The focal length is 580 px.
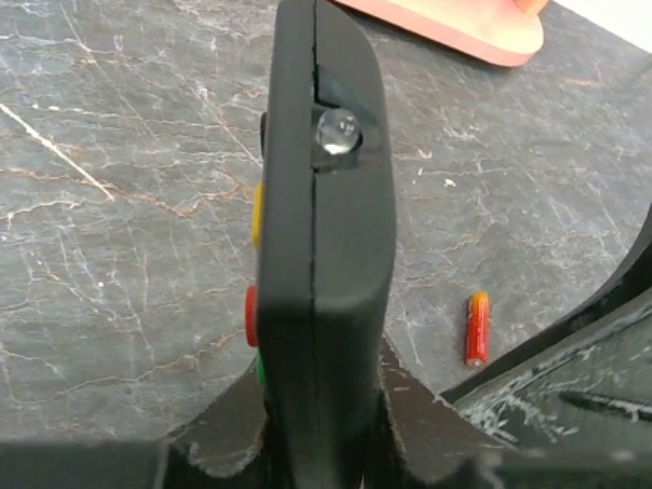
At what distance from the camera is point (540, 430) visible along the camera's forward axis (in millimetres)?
137

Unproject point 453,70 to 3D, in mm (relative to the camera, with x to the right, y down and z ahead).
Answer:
(100, -137, 457)

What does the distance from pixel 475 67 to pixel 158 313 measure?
14.25 inches

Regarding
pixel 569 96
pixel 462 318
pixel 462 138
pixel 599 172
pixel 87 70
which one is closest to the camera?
pixel 87 70

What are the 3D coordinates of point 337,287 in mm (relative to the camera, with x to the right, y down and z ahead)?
(1, 4, 55)

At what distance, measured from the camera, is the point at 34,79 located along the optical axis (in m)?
0.257

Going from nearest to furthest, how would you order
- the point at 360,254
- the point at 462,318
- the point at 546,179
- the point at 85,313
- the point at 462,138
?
1. the point at 360,254
2. the point at 85,313
3. the point at 462,318
4. the point at 462,138
5. the point at 546,179

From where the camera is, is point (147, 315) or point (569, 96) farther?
point (569, 96)

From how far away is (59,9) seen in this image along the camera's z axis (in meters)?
0.286

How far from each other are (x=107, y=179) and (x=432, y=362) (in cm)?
16.9

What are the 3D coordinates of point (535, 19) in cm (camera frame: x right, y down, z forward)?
(19.3, -20.6, 53.1)

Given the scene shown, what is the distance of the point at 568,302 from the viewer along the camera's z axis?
0.361 m

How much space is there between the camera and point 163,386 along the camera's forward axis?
20.9 cm

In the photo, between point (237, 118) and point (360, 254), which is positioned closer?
point (360, 254)

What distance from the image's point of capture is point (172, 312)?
22.6cm

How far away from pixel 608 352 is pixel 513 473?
11.8 cm

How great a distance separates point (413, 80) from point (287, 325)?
38.8 cm

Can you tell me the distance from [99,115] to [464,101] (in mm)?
276

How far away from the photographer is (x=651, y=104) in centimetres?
66.5

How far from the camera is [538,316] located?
338mm

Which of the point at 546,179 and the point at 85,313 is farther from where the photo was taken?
the point at 546,179

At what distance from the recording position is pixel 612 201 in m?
0.473

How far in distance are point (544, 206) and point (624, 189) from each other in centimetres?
13.4
